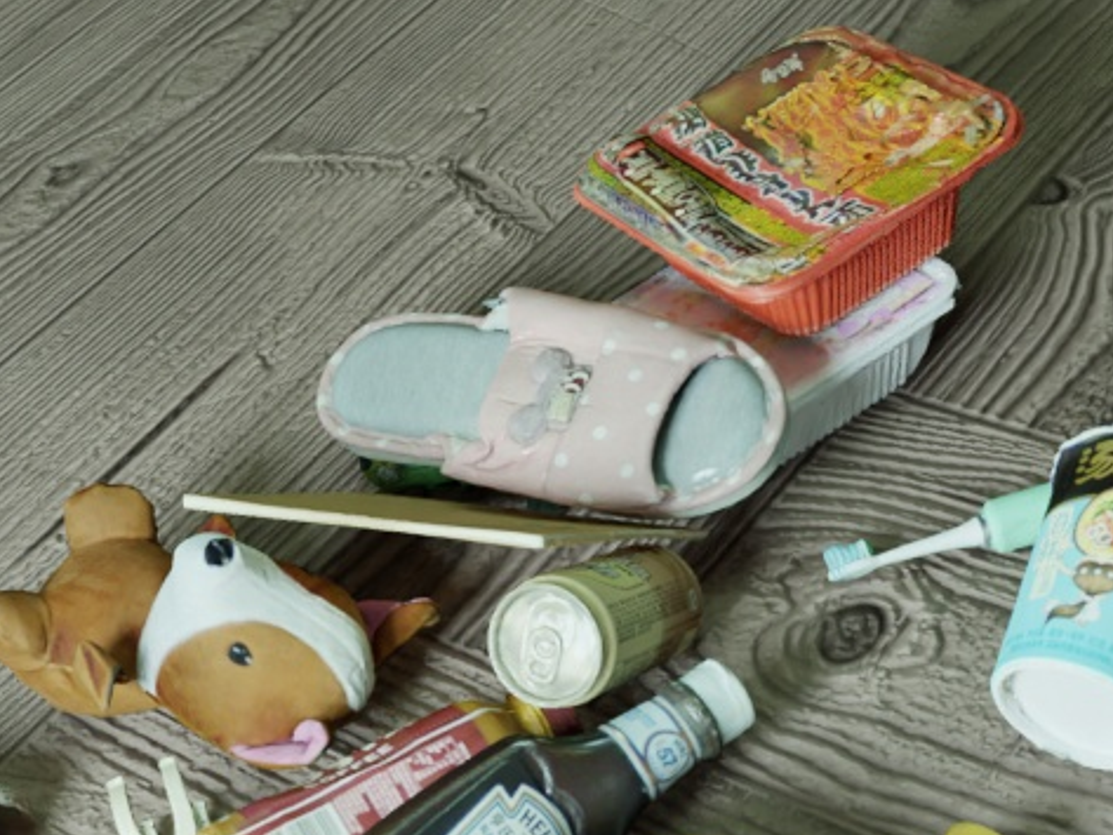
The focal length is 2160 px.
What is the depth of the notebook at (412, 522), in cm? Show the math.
Edge pixels: (183, 495), (677, 542)
True size ≈ 23.7 cm
Apparent size = √((677 − 183)² + (542 − 495)²) = 496 px
Depth = focal length × true size ÷ apparent size = 2160 × 23.7 ÷ 496 = 103.2 cm
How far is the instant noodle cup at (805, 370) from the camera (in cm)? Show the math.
Edge pixels: (617, 302), (955, 302)
True size ≈ 17.5 cm
Apparent size = 955 − 617 = 338 px
Depth = focal length × true size ÷ apparent size = 2160 × 17.5 ÷ 338 = 111.8 cm
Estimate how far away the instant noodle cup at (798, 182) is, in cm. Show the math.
Edge pixels: (578, 198), (1021, 117)
True size ≈ 22.8 cm
Apparent size = √((1021 − 578)² + (198 − 117)²) = 450 px
Depth = focal length × true size ÷ apparent size = 2160 × 22.8 ÷ 450 = 109.4 cm
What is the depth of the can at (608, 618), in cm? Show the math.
Edge pixels: (494, 675), (695, 575)
True size ≈ 10.1 cm
Apparent size = √((695 − 494)² + (675 − 575)²) = 225 px
Depth = focal length × true size ÷ apparent size = 2160 × 10.1 ÷ 225 = 97.0 cm
